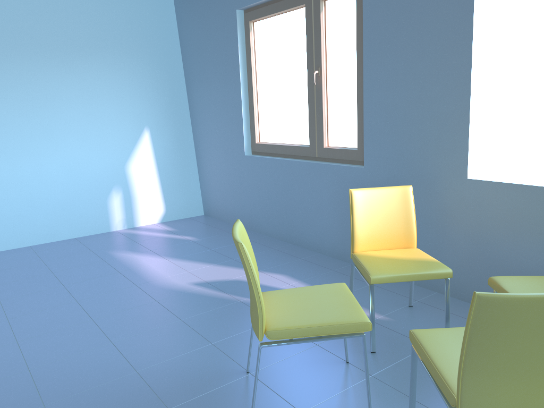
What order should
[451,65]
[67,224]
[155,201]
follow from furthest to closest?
[155,201], [67,224], [451,65]

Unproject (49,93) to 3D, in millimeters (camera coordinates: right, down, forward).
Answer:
(-2032, -1012, 4305)

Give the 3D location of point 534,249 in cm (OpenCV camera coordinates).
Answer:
(130, 23, 233)

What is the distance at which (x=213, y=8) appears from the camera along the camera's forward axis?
14.4ft

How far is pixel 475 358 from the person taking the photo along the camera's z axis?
1191mm

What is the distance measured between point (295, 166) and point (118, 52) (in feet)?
7.43

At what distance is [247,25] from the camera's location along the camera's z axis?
161 inches

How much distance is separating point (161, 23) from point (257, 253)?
2762 mm

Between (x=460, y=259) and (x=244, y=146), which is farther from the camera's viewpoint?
(x=244, y=146)

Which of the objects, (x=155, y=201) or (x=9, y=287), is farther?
(x=155, y=201)

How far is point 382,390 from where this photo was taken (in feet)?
6.29

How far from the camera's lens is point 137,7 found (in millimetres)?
4768

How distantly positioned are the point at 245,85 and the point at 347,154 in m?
1.38

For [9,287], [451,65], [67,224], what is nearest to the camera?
[451,65]

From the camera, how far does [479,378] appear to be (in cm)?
121

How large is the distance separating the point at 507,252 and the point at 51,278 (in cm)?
300

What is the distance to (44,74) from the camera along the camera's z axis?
14.0 feet

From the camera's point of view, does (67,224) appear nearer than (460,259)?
No

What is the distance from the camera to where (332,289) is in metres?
1.99

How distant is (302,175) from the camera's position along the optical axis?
3.72 meters

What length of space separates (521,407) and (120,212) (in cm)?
413

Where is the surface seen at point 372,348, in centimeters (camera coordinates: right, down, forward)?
(47, 68, 220)

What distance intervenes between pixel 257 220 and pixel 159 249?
3.03 feet
